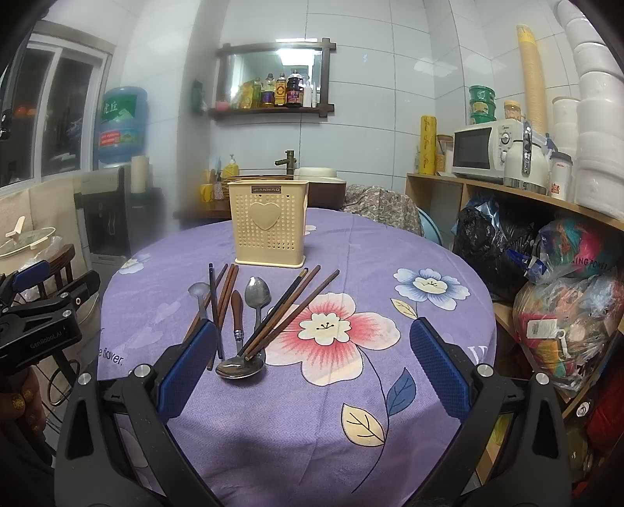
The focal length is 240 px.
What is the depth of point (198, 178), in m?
1.269
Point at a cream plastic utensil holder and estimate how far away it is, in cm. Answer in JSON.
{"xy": [267, 208], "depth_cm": 40.7}
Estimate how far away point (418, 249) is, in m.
0.556
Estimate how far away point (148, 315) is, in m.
0.267
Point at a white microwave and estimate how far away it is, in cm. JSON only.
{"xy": [482, 145], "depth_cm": 76.4}
